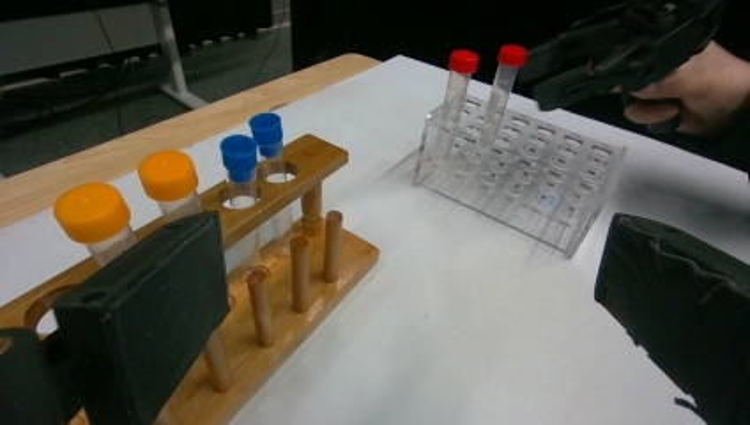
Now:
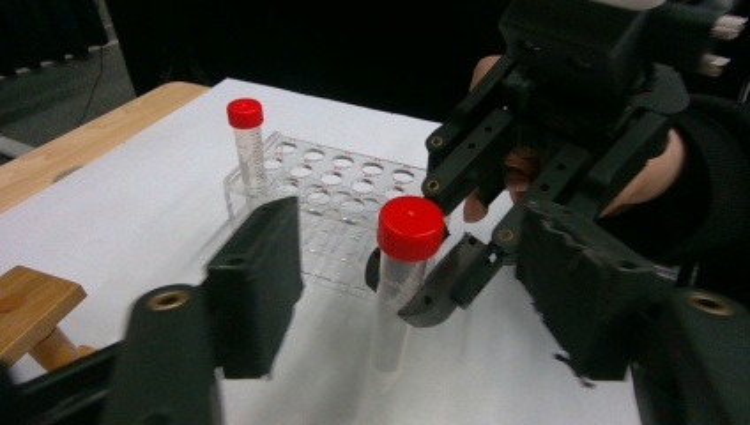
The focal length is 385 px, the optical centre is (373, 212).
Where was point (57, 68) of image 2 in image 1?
[232, 43]
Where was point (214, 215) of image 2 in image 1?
[395, 150]
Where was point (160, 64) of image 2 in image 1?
[318, 46]
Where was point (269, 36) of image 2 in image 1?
[421, 30]
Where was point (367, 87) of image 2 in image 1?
hidden
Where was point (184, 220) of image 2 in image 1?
[370, 151]
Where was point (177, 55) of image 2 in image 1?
[334, 40]
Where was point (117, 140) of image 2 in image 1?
[312, 90]
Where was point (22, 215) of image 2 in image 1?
hidden
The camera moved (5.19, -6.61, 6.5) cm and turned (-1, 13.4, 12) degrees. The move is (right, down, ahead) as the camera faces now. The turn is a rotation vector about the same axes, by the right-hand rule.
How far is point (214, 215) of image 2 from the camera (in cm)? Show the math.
Same point in image 1: (395, 150)
Lens distortion: small
With the camera's turn undone = (395, 150) rotated by (1, -13.4, -12) degrees = (290, 148)
Disparity in x = 290 - 214 = 76 px
Pixels from centre = 290 - 373 = -83 px
Depth = (focal length * move right - pixels from centre * move ahead) / disparity = (385 * 5.19 - (-83) * 6.5) / 76 = (1998.15 - (-539.5)) / 76 = 2537.65 / 76 = 33.4 cm
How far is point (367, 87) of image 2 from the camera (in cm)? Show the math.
Same point in image 1: hidden, so can't triangulate
Estimated depth ~ 105.7 cm
